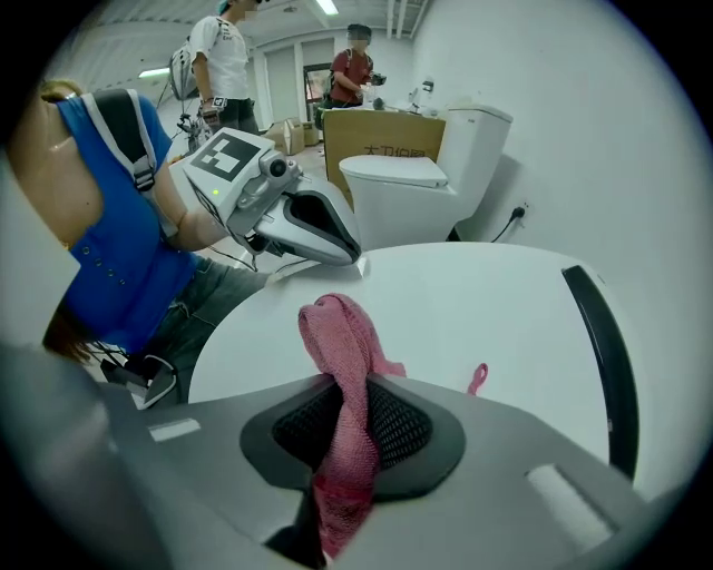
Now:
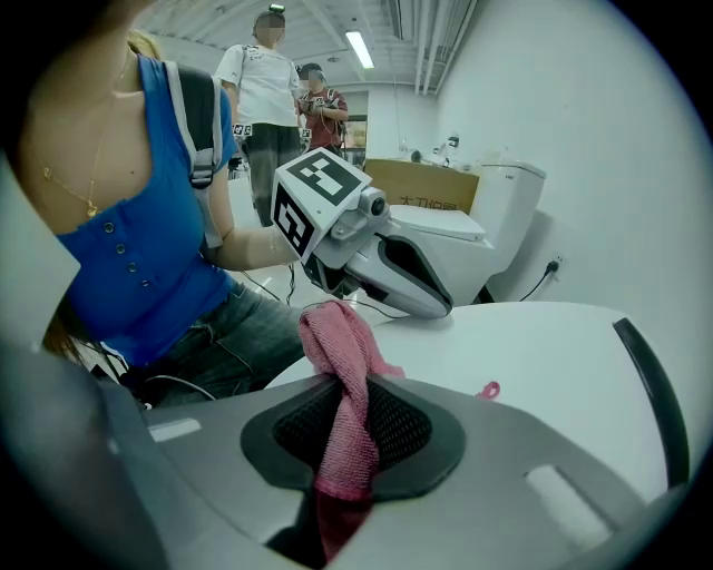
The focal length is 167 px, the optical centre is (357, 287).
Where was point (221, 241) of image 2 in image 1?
[176, 228]
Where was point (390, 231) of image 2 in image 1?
[298, 187]
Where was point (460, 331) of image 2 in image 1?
[366, 274]
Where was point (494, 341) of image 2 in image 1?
[397, 282]
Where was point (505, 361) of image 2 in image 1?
[403, 300]
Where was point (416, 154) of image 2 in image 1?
[378, 101]
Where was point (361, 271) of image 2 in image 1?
[267, 231]
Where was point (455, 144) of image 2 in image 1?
[429, 88]
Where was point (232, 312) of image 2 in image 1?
[201, 286]
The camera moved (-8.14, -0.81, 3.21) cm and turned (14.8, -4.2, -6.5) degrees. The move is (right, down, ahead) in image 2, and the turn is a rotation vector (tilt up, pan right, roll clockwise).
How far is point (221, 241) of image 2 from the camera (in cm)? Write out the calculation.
Match in image 1: (176, 228)
Lens distortion: too large to triangulate
Depth by eye: about 24.1 cm
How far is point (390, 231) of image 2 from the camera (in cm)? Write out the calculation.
Match in image 1: (298, 187)
Lens distortion: too large to triangulate
Depth by eye: about 17.3 cm
